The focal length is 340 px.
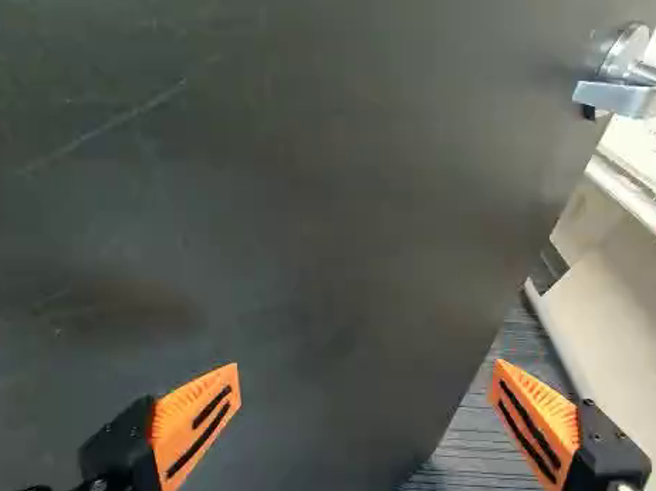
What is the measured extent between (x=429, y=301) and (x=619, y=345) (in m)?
1.095

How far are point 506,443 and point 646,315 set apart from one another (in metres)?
0.585

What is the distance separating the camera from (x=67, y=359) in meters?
0.145

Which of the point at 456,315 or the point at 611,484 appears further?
the point at 456,315

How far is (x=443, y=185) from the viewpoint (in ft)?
0.817

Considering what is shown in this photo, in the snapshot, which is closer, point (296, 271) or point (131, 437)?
point (131, 437)

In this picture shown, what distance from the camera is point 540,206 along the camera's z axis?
0.390 meters

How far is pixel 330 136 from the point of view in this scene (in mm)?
172

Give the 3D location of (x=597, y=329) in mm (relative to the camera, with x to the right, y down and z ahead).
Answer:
(958, 295, 1087)

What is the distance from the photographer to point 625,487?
0.088m

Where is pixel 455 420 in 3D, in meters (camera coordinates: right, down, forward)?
(0.416, 0.573, 1.006)

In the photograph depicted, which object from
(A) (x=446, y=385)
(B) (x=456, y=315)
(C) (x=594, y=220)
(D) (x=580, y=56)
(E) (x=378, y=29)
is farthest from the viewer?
(C) (x=594, y=220)

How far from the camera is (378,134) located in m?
0.189

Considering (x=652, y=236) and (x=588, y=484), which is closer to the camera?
(x=588, y=484)

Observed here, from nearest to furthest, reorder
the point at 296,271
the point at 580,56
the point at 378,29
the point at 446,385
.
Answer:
the point at 378,29
the point at 296,271
the point at 580,56
the point at 446,385

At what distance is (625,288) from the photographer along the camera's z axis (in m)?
1.033

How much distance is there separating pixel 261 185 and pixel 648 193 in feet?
3.783

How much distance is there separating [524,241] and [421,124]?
300 millimetres

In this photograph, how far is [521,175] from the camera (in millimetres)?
317

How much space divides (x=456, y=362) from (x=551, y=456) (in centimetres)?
45.3

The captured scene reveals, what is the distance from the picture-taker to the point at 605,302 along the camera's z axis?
109.3 centimetres

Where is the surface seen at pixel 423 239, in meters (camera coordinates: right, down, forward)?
(0.077, -0.005, 0.269)

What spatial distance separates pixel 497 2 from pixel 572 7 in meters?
0.091
